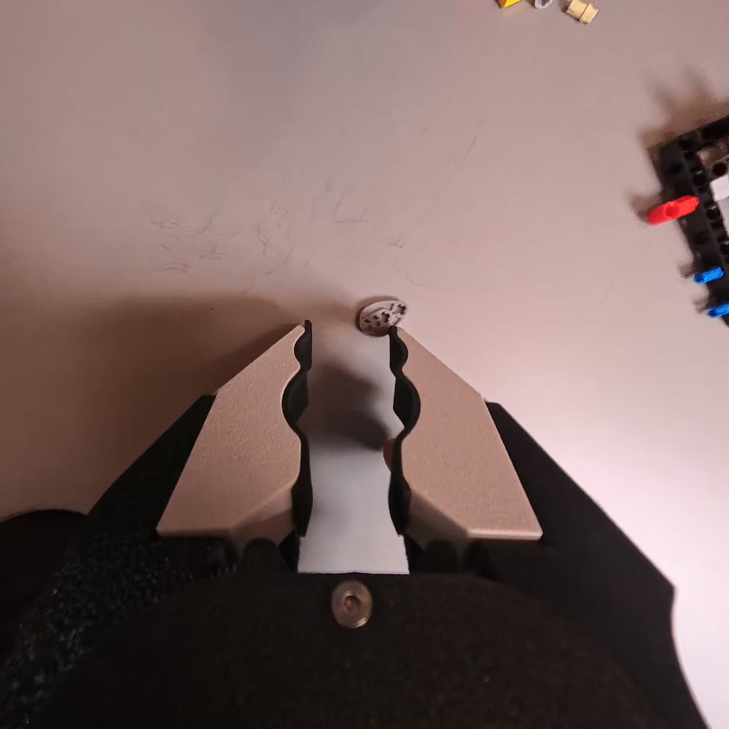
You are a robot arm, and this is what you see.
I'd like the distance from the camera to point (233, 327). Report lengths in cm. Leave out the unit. 15.9
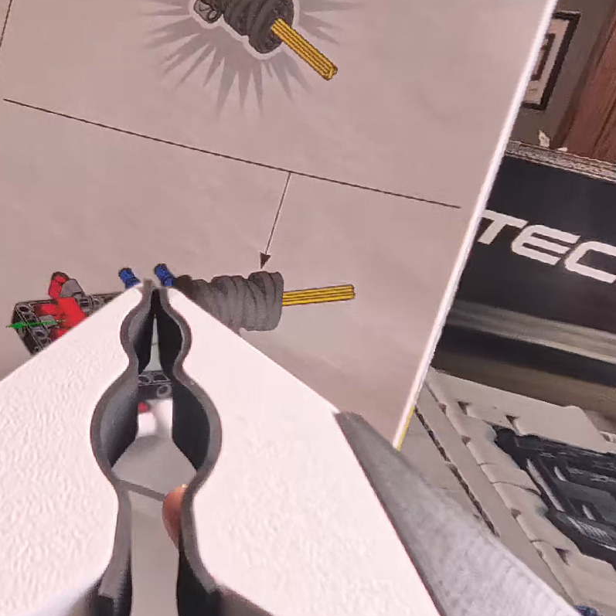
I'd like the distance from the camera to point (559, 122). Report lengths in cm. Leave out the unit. 261.8
